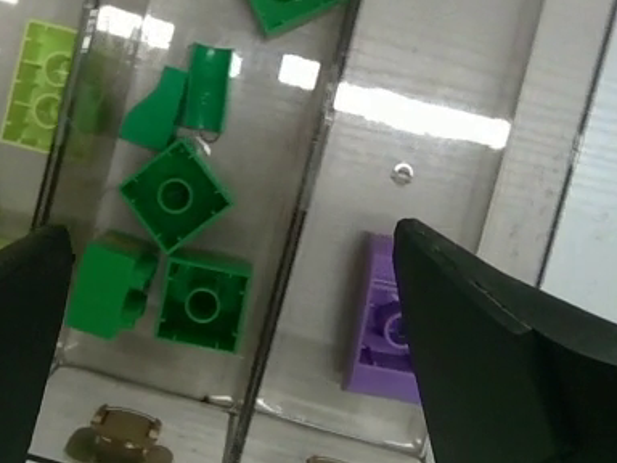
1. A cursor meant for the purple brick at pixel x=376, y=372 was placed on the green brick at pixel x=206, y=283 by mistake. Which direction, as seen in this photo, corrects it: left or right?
right
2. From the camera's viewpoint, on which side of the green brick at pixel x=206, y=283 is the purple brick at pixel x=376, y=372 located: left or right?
right
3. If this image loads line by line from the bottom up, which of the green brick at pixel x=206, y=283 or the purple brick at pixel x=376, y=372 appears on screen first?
the purple brick
